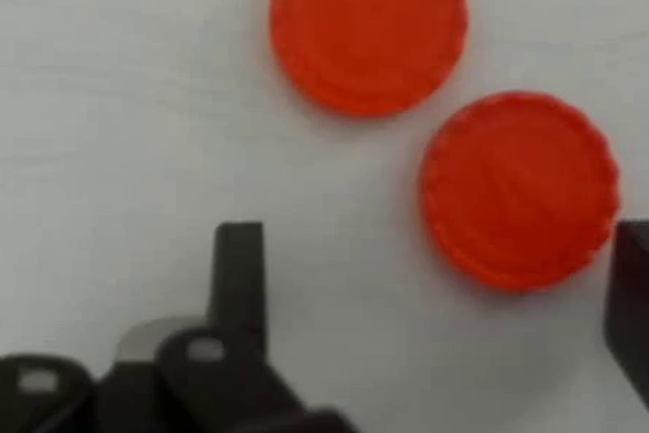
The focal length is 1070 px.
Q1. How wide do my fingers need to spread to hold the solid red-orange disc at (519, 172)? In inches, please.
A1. approximately 1.2 inches

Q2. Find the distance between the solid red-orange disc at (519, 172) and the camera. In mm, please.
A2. approximately 168 millimeters

